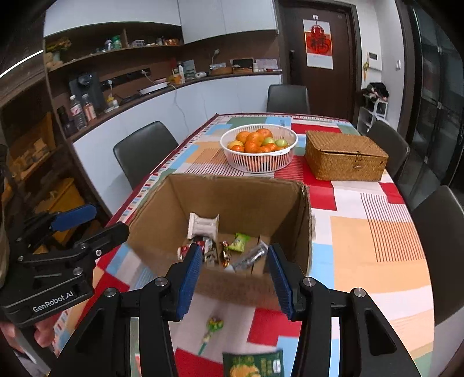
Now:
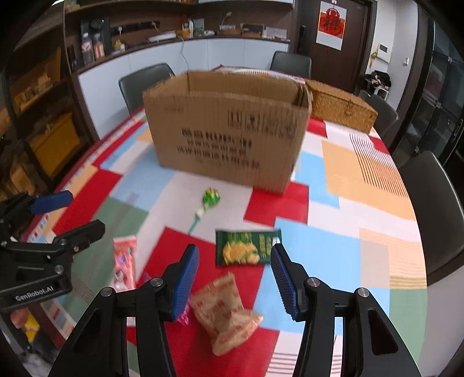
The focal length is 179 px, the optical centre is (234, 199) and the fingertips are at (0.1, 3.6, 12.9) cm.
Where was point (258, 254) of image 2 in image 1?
[260, 374]
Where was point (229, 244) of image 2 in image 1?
[235, 367]
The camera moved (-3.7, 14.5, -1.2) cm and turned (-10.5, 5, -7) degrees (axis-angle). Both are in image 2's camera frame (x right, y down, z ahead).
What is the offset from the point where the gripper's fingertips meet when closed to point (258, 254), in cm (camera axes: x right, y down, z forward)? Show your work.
Same point in image 1: (260, 374)
Lens distortion: too large to triangulate
Estimated depth: about 21.0 cm
Right of the camera: about 2.9 cm
Down from the camera: about 6.7 cm
From the fingertips = (right, down, depth) - fingertips = (2.9, 6.7, 21.0) - (0.1, 3.6, 12.9) = (2.8, 3.1, 8.1) cm
Between the fingers? no
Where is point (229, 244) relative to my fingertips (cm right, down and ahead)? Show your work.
Same point in image 1: (235, 367)
Lens distortion: too large to triangulate
Estimated depth: about 22.1 cm
Right of the camera = (x - centre x) * depth / focal length = (229 - 234) * 22.1 / 179 = -0.6 cm
Down from the camera = (y - centre y) * depth / focal length = (244 - 199) * 22.1 / 179 = 5.6 cm
From the fingertips = (right, down, depth) - fingertips = (-0.6, 5.6, 22.1) - (0.1, 3.6, 12.9) = (-0.7, 2.0, 9.2) cm
Between the fingers? no
